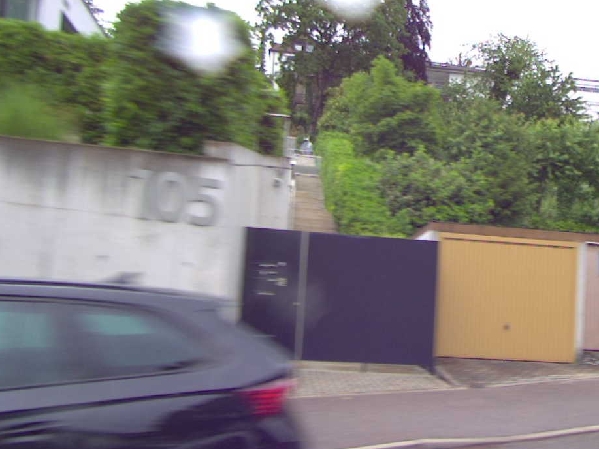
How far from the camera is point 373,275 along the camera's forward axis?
407 inches

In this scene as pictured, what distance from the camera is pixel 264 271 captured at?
10288 mm

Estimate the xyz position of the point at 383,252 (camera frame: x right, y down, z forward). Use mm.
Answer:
(1368, 438, 10398)

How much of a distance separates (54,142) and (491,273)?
729 centimetres

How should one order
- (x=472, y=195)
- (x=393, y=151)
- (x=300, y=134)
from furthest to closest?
(x=300, y=134) > (x=393, y=151) > (x=472, y=195)

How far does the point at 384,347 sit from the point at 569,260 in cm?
402

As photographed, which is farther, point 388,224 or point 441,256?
point 388,224

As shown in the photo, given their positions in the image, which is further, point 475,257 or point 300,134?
point 300,134

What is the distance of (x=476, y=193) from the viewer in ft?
60.4

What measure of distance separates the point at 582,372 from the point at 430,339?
245cm

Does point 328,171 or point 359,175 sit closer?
point 359,175

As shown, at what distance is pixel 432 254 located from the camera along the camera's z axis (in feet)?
34.1

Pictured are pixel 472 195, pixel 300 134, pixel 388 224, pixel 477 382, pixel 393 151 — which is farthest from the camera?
pixel 300 134

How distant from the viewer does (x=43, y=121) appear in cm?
788

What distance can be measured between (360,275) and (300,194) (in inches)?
701

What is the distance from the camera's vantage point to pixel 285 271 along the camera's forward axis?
33.8 feet

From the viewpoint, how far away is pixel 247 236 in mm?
10378

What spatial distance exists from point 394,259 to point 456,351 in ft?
7.18

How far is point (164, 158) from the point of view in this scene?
7.32 m

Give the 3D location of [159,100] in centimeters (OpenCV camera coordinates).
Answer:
(-164, -142, 814)

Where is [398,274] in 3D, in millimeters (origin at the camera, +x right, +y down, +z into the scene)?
(1626, 781, 10420)

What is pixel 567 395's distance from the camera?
24.8 ft

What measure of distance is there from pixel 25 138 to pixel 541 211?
82.9ft
